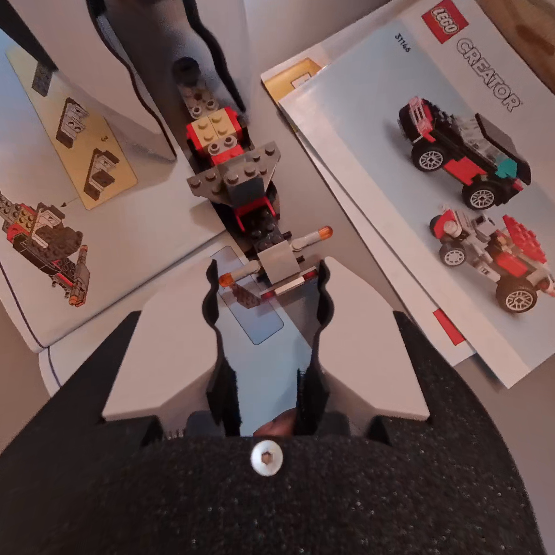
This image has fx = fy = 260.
The range from the camera to the point at (289,135) is 154mm.
From where the picture was taken, the point at (186,103) is about 143mm away.
The distance between the camera and the point at (22,251) comes out to 147mm.
The point at (142,311) has a depth from the camera of 89mm.
Of the point at (519,275) and the point at (86,375), the one farther from the camera is the point at (519,275).
The point at (398,110) is at a depth of 152mm.
